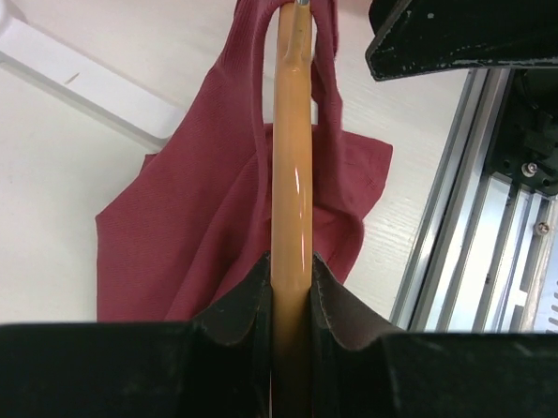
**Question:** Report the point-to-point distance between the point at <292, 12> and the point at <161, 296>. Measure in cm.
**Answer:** around 18.6 cm

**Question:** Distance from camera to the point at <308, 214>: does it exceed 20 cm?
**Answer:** nope

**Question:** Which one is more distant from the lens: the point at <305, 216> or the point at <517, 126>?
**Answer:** the point at <517, 126>

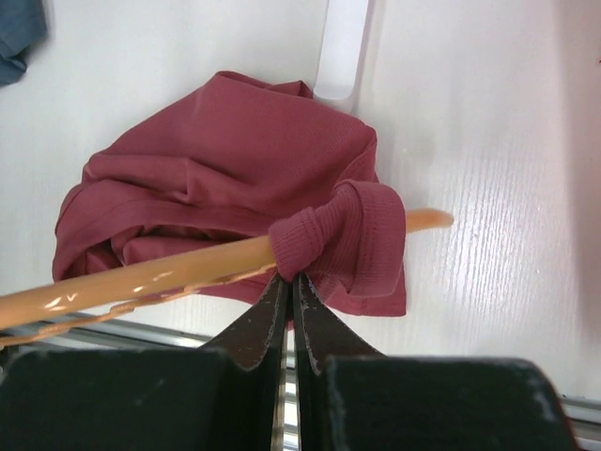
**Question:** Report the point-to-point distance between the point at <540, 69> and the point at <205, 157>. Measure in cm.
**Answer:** around 24.7 cm

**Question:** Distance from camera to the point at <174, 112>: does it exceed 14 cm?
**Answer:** yep

